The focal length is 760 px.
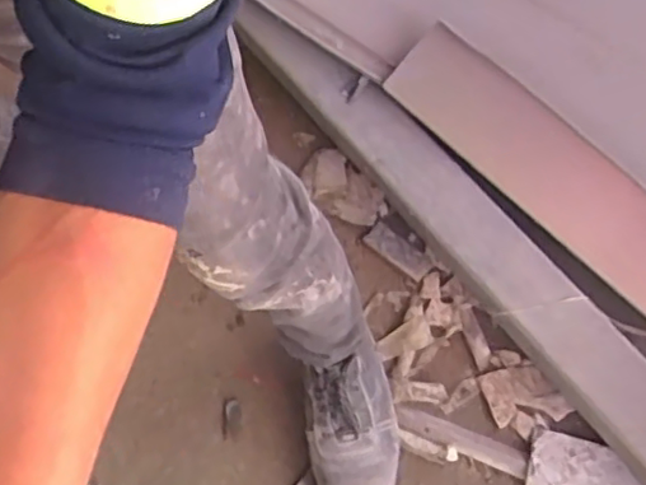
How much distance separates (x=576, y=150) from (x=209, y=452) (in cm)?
67.8

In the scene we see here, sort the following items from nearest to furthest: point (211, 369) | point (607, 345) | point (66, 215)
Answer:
point (66, 215)
point (607, 345)
point (211, 369)

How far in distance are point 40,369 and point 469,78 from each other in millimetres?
953

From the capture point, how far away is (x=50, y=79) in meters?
0.323

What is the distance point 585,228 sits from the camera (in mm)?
1091

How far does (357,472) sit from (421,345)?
0.728ft

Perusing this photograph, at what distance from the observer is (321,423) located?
1.014 meters

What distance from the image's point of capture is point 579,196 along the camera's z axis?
1.087m

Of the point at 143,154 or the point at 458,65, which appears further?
the point at 458,65

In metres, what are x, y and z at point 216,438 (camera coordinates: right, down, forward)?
(-0.153, 0.282, 1.105)

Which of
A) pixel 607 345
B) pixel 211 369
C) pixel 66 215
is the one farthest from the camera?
pixel 211 369

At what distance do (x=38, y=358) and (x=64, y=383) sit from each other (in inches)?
0.56

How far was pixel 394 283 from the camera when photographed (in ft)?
3.914

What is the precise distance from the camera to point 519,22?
127.1 cm

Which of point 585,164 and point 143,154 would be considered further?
point 585,164

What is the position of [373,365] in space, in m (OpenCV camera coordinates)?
(0.071, 0.174, 1.076)

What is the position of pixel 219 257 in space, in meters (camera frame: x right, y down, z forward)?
(-0.086, 0.013, 0.640)

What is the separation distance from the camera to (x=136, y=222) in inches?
12.99

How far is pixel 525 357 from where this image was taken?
111.5cm

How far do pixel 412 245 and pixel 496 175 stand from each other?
169 millimetres

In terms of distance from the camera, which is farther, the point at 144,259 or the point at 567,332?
the point at 567,332

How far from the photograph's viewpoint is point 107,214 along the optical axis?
324 mm

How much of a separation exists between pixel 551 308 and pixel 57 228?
0.844 m
